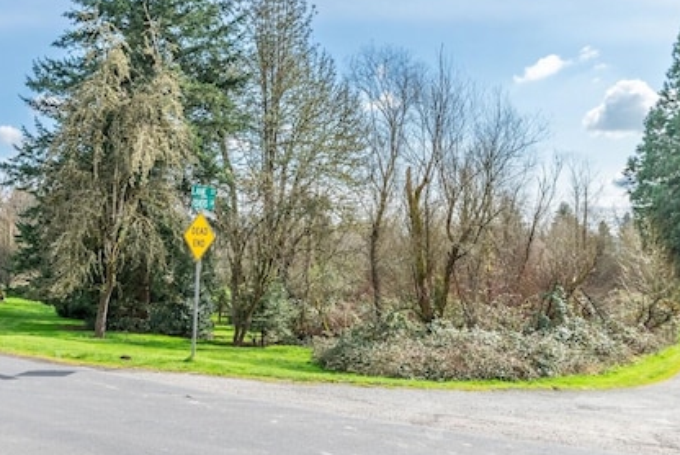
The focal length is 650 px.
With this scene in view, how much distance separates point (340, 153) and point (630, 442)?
15.4 meters

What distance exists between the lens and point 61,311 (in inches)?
1121

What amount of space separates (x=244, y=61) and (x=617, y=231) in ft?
55.3

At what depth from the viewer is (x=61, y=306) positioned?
91.7 feet

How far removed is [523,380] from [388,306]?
19.6 ft

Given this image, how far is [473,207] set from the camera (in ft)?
59.9

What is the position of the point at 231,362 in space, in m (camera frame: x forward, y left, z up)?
(15.66, 2.69, -3.33)

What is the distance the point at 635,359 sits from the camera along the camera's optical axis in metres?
18.7

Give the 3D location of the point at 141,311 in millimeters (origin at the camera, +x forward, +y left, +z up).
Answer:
(25409, 8038, -3404)

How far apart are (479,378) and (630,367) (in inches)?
216

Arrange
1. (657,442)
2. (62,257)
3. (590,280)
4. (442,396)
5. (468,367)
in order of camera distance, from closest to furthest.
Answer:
(657,442)
(442,396)
(468,367)
(62,257)
(590,280)

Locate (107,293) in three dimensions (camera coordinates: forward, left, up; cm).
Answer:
(2173, 809, -230)

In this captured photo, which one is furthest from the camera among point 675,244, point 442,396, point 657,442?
point 675,244

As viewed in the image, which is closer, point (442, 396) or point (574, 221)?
point (442, 396)

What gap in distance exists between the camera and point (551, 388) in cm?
1382

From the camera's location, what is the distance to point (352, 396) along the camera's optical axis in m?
11.6

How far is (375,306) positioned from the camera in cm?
2035

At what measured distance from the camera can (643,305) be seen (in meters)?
23.9

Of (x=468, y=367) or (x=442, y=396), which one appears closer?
(x=442, y=396)

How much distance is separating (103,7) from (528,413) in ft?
75.6

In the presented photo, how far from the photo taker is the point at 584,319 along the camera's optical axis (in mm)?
19428

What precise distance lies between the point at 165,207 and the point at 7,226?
36802 mm

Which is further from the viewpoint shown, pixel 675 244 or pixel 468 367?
pixel 675 244
